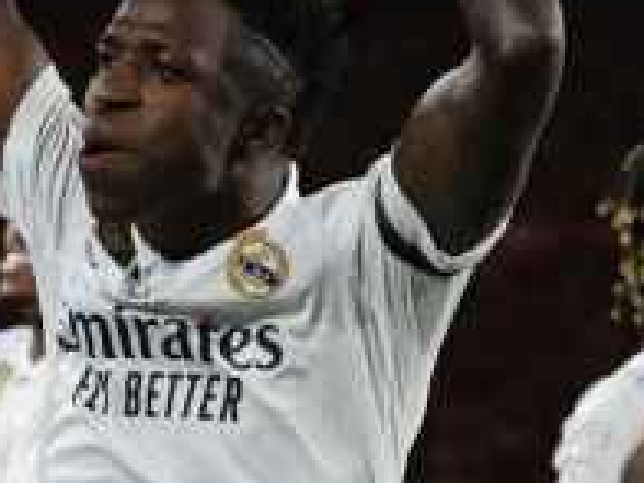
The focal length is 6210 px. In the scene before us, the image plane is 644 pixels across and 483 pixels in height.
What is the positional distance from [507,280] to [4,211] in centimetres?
6456

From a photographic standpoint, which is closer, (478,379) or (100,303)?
(100,303)

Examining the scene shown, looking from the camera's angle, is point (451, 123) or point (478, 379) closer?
point (451, 123)

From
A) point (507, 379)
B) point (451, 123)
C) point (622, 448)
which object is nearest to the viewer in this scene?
point (451, 123)

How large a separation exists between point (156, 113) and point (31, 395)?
5272 mm

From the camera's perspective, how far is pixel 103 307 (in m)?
7.55

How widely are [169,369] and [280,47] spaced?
46cm

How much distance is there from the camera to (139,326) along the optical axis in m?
7.49

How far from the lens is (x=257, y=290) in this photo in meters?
7.34

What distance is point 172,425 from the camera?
291 inches

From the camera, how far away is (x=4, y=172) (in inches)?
311

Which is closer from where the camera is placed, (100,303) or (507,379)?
(100,303)

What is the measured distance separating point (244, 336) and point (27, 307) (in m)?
5.04

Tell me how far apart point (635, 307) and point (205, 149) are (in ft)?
15.7

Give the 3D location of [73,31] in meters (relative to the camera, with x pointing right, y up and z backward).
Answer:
(-2.75, 2.33, -68.78)

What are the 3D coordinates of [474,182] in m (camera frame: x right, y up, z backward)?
(0.17, 0.07, -7.06)

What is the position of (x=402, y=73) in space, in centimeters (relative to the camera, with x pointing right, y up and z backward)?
(94, 196, -7264)

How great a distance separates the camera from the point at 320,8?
7827 mm

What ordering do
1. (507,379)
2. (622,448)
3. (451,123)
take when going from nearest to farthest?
(451,123) → (622,448) → (507,379)

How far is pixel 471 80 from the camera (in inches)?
277

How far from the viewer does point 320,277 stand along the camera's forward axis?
24.2 ft

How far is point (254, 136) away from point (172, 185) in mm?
271

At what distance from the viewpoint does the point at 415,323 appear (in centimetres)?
746
